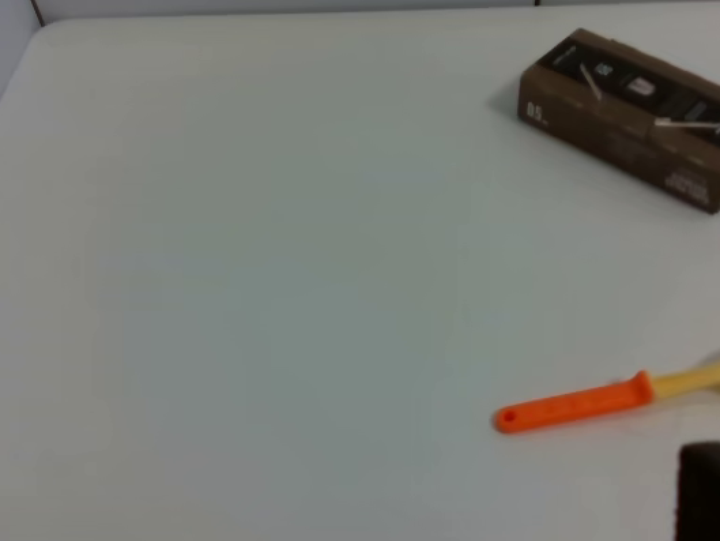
Between pixel (244, 72) and pixel (83, 299), the one that lies farther from the camera is pixel (244, 72).
In camera coordinates, pixel (388, 459) has a depth of 42 centimetres.
The straight-line distance between pixel (388, 459) and pixel (199, 439) is 10 centimetres.
In camera coordinates, pixel (41, 4) has a depth of 71 centimetres.
